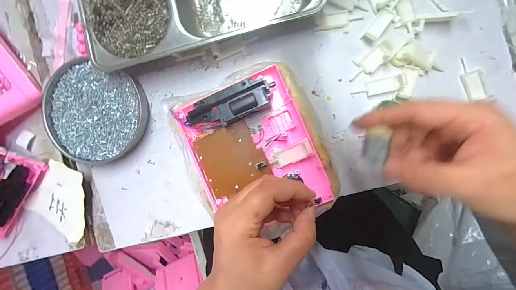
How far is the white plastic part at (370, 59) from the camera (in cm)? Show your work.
Edges: (349, 81), (390, 51)
Actual span: about 6.1 cm
Span in pixels = sqrt((390 - 349)^2 + (81 - 51)^2) = 51 px
Focal length: about 230 px
Depth = focal length * actual span / span in pixels = 230 * 6.1 / 51 = 27.5 cm
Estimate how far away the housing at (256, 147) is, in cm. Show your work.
Edges: (270, 64), (326, 208)
Actual span: about 17.0 cm
Span in pixels = sqrt((326 - 270)^2 + (208 - 64)^2) = 155 px
Depth = focal length * actual span / span in pixels = 230 * 17.0 / 155 = 25.2 cm
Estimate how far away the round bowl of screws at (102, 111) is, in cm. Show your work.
Edges: (41, 113), (149, 113)
Actual span: about 14.6 cm
Span in pixels = 149 - 41 = 108 px
Depth = focal length * actual span / span in pixels = 230 * 14.6 / 108 = 31.1 cm
